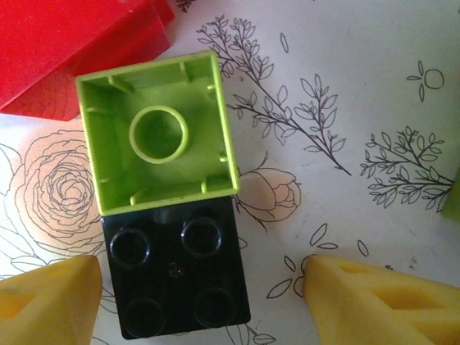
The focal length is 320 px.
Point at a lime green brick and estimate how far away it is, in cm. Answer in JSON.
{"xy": [154, 115], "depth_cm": 8.4}
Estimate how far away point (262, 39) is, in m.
0.092
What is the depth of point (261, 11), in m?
0.091
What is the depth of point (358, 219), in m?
0.092
